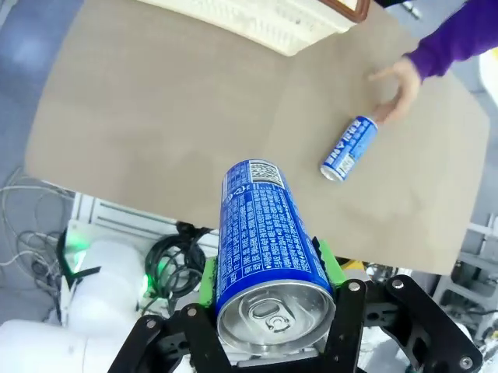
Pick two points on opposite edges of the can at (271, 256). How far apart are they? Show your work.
Actual span ≈ 4.4 cm
Edges: (218, 256), (317, 256)
Span in the image = 317 - 218 = 99 px
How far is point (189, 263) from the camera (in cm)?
58.4
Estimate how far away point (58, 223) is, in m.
1.168
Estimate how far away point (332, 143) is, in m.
0.526
